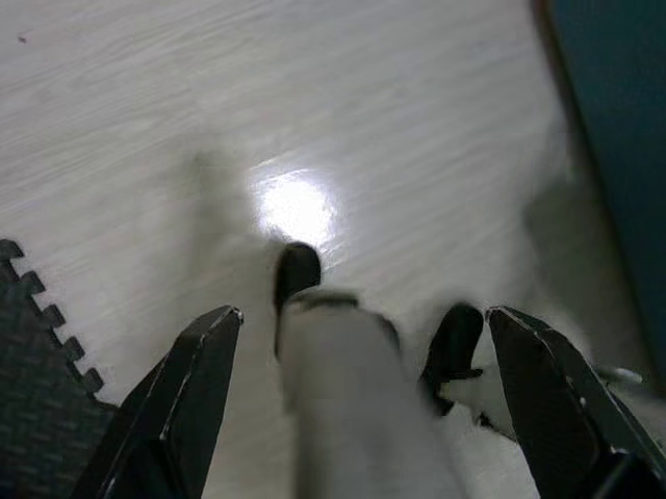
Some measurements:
Which is the far one, the dark foam mat seen at 42,352 or point 481,239? Reply in plain English. That's point 481,239.
Tell me the distance from the camera to the wooden floor seen at 343,115. Reply in plain English. Around 59.5 cm.
Along the viewing direction, how far away is point 143,212? Reply in plain English. Roughly 55.9 cm.
Is point 150,278 nearer than 82 cm to the camera or not? Yes
Quick sanity check: point 153,54 more than 100 cm out from the camera? No
